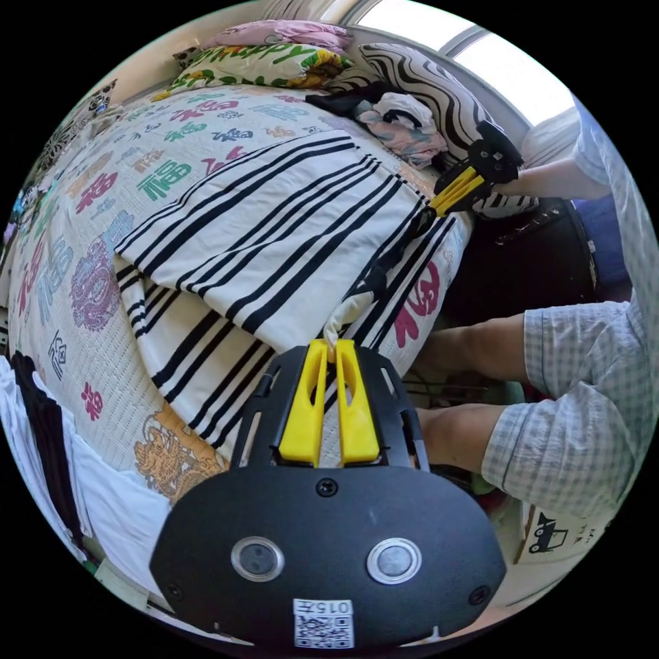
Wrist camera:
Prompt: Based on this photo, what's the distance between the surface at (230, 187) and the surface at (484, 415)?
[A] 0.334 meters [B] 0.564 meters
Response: B

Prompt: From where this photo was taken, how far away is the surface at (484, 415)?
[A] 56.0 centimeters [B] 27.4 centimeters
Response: B

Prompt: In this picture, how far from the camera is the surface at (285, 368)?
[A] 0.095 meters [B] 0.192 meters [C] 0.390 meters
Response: A

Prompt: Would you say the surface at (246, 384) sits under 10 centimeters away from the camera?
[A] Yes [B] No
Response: B

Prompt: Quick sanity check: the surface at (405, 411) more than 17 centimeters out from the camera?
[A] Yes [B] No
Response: B

